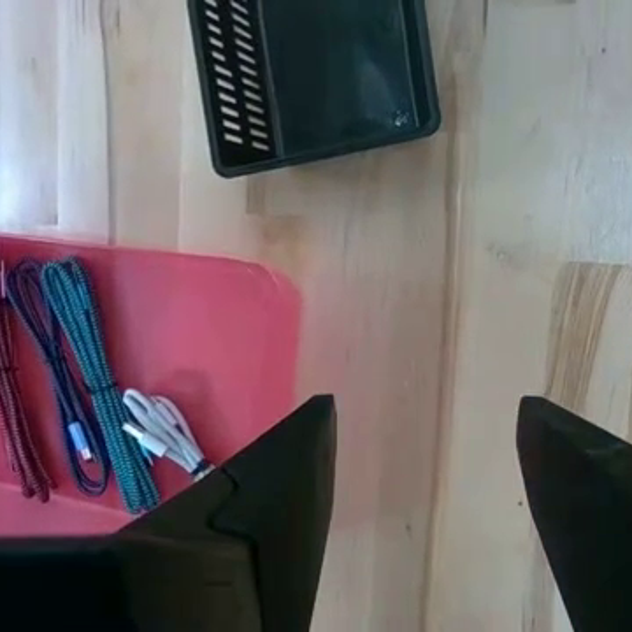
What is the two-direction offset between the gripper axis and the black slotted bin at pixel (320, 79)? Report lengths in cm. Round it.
left 4 cm, up 7 cm

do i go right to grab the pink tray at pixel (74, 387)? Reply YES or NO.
NO

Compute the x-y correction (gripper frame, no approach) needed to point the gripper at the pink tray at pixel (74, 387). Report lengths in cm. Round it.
left 20 cm, down 11 cm

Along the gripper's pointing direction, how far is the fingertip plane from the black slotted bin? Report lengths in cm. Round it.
24 cm

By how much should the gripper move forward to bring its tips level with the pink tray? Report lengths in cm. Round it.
22 cm

